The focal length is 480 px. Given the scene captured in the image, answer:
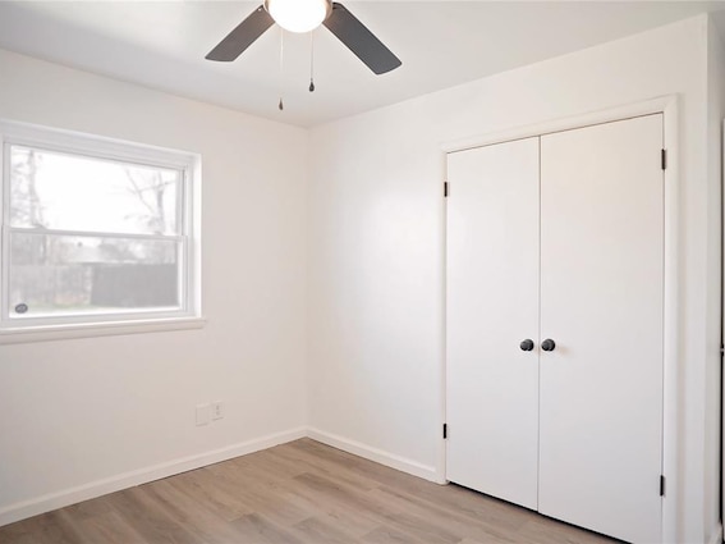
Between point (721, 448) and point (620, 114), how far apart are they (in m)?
1.74

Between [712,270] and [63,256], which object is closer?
[712,270]

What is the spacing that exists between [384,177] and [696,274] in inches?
79.1

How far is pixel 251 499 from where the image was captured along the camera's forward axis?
2.89 metres

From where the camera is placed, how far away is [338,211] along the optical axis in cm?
380

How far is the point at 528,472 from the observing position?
268 centimetres

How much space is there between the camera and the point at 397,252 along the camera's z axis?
338 cm

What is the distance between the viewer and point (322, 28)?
230cm

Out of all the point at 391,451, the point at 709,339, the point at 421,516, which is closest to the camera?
the point at 709,339

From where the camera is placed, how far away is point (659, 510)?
87.6 inches

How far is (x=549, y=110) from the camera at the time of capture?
2.59 m

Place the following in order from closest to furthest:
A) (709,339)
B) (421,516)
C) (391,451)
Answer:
1. (709,339)
2. (421,516)
3. (391,451)

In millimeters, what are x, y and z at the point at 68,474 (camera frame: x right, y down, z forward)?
(-1682, 1158, 2838)

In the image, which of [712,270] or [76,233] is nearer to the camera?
[712,270]

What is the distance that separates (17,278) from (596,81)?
330cm

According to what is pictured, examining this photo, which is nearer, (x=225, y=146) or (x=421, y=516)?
(x=421, y=516)

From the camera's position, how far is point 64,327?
2.84 m

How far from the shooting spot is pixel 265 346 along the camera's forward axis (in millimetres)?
3776

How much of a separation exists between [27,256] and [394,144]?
2345 mm

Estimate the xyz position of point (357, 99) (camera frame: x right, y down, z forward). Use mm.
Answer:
(-33, -1168, 3281)

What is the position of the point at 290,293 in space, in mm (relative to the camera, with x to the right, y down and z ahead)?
(-578, 177, 3953)

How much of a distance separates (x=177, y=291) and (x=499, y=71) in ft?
8.35

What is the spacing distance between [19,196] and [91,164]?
1.46 ft
